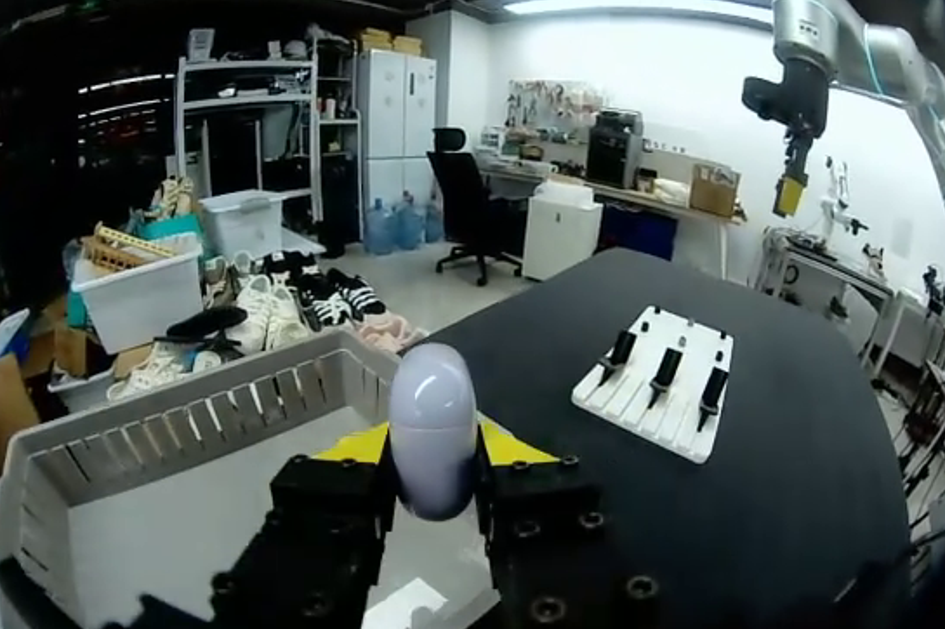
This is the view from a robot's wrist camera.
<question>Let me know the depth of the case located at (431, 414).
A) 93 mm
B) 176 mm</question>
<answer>A</answer>
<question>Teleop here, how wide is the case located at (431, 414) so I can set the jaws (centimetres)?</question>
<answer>2.4 cm</answer>
